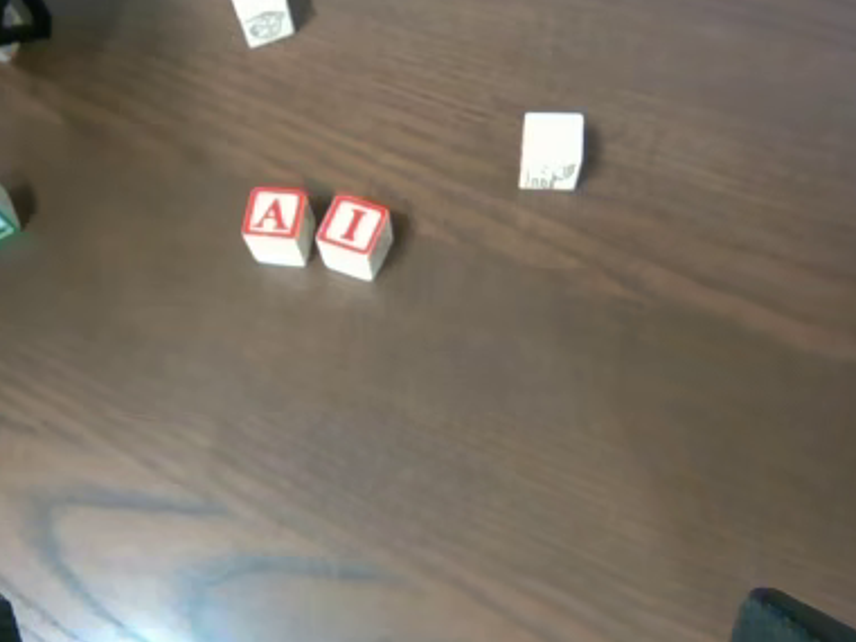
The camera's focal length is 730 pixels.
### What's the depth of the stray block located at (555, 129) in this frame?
Approximately 38.2 centimeters.

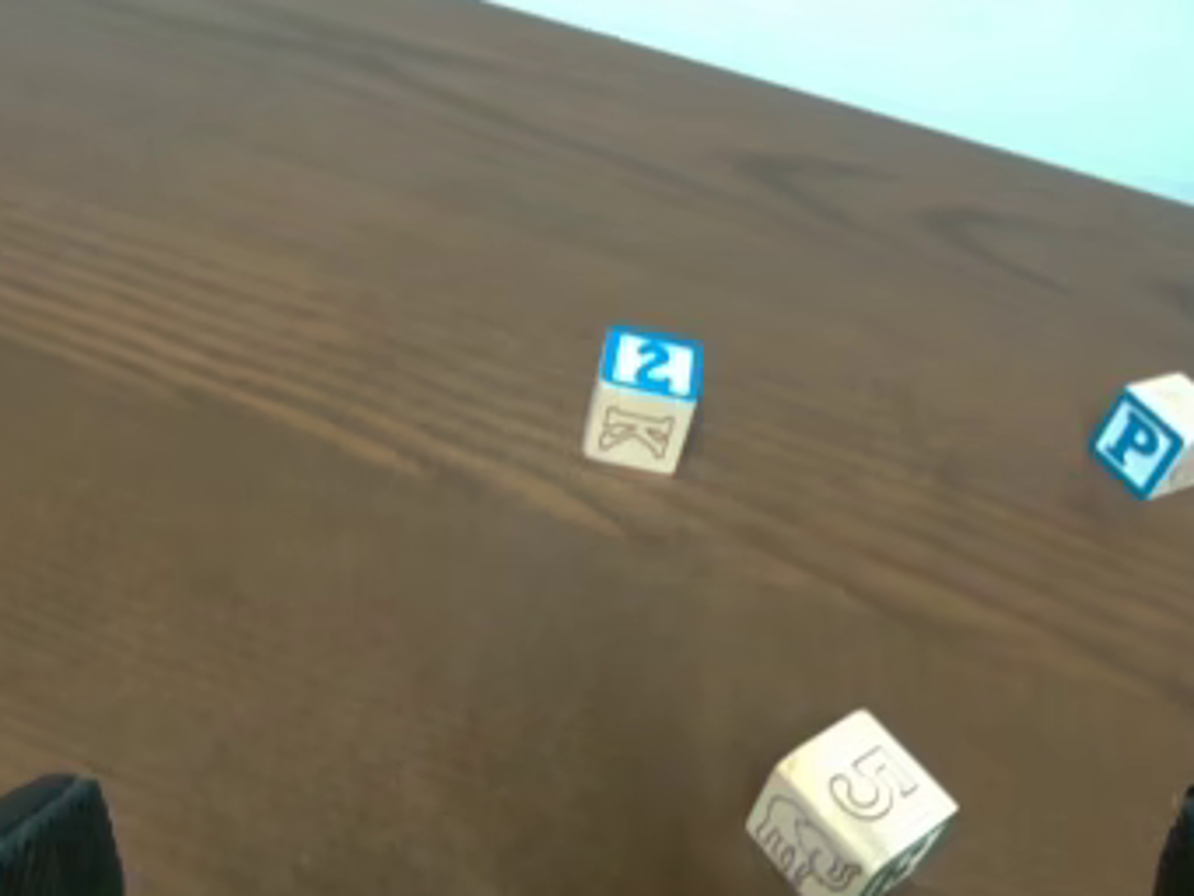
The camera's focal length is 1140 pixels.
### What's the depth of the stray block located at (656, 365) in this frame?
Approximately 33.5 centimeters.

